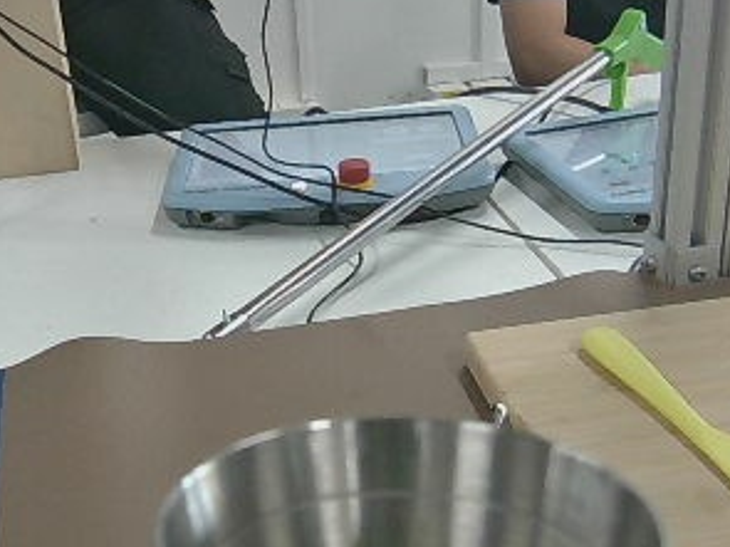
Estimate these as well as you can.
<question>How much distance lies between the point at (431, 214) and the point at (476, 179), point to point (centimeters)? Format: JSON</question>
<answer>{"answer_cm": 5.0}</answer>
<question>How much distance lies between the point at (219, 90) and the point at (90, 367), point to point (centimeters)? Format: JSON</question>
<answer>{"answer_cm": 85.4}</answer>
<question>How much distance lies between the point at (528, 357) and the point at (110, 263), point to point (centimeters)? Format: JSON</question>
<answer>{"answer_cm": 50.6}</answer>
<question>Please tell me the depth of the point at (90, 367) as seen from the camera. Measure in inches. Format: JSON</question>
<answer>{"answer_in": 23.2}</answer>
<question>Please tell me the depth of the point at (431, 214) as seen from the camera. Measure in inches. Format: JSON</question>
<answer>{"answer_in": 40.3}</answer>
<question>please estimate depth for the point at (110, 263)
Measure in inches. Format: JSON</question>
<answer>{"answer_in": 38.0}</answer>
